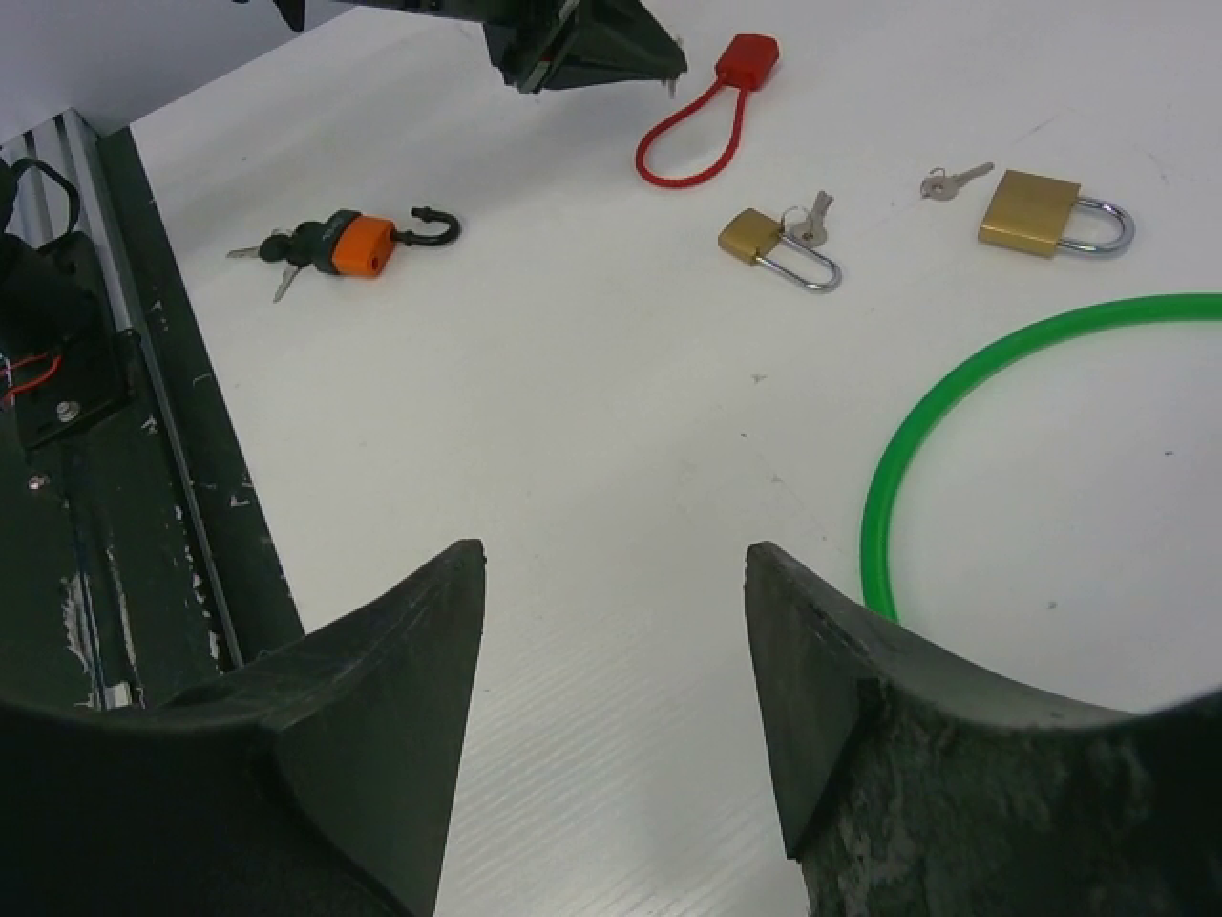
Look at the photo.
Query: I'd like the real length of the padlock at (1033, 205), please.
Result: 2.9 in
